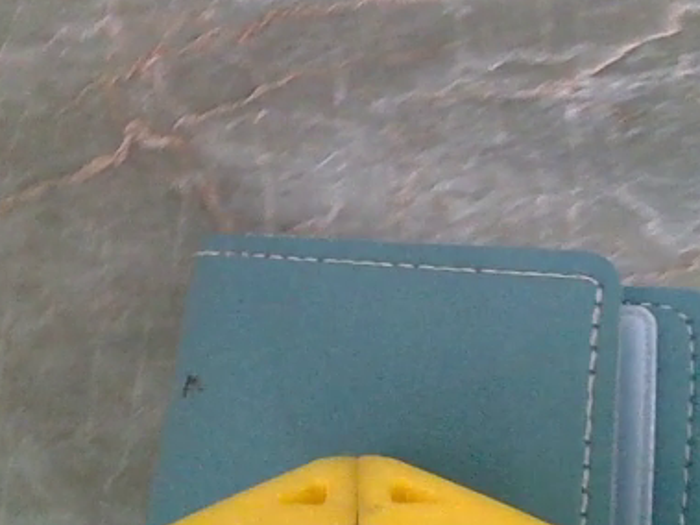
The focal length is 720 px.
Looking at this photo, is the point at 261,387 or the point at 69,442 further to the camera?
the point at 69,442

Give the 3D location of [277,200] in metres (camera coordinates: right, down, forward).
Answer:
(-0.013, -0.012, 0.135)

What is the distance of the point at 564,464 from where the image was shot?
93 millimetres

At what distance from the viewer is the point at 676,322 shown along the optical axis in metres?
0.098

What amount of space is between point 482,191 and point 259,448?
0.055m

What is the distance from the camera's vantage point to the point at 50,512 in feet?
0.447

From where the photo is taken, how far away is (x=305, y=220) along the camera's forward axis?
13.2 centimetres

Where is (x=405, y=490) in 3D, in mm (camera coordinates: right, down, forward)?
(6, 26, 83)

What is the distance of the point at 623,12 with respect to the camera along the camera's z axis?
0.120 meters

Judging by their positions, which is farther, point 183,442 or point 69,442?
point 69,442

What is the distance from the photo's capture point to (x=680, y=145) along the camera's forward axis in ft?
0.371

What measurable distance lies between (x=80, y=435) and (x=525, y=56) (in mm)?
107

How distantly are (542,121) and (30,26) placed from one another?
0.120 m

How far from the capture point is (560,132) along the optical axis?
0.393ft

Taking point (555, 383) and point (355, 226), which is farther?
point (355, 226)

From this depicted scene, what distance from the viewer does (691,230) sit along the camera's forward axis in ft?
0.361

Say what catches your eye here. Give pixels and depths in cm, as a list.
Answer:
- pale strip (638, 413): 9.5 cm
- card holder (390, 357): 10.2 cm

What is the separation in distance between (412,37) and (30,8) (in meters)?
0.095
